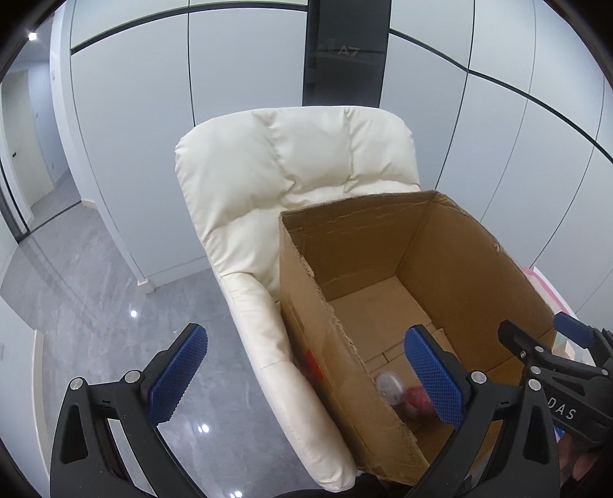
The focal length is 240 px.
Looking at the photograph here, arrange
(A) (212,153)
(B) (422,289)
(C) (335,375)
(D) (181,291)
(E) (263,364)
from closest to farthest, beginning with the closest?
(C) (335,375), (E) (263,364), (A) (212,153), (B) (422,289), (D) (181,291)

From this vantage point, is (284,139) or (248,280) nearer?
(248,280)

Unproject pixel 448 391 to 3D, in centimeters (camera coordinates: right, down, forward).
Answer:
(5.1, 4.7, 6.2)

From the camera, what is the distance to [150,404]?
0.053 meters

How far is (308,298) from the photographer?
8.26 inches

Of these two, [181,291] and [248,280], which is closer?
[248,280]

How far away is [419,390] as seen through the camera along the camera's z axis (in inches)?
11.54

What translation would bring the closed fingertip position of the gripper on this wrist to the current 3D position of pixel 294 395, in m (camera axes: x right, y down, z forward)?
(-0.010, 0.106, 0.084)

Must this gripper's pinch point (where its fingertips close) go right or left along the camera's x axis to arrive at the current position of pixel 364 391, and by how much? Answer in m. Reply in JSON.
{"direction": "right", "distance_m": 0.044}

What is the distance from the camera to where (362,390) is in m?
0.150

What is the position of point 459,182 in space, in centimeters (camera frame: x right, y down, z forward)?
(105.2, -51.5, 128.1)

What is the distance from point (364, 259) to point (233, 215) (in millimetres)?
225

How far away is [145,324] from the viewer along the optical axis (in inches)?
31.16

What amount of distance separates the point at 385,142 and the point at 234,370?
80.6 cm

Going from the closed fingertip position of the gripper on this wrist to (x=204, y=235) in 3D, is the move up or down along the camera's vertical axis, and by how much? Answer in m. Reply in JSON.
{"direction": "up", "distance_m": 0.070}

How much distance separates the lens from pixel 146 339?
2.453 ft

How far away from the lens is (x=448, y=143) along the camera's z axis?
3.970 feet

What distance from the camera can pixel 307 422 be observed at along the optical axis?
0.637ft

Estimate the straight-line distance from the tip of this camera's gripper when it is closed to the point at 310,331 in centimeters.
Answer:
11.1

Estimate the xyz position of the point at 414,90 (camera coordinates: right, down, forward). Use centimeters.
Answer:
(53.2, -81.2, 83.0)

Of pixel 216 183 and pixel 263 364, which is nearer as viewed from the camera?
pixel 263 364

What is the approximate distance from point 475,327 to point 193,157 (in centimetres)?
52.2

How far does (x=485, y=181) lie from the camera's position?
1.098 meters

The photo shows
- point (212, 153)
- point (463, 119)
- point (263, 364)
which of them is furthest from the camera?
point (463, 119)

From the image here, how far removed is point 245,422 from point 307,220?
0.680 metres

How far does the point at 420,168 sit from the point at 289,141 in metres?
1.201

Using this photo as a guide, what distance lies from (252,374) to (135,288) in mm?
705
